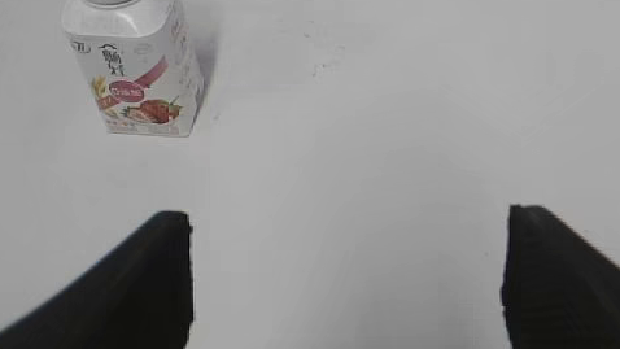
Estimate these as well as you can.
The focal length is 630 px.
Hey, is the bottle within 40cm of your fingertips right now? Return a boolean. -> true
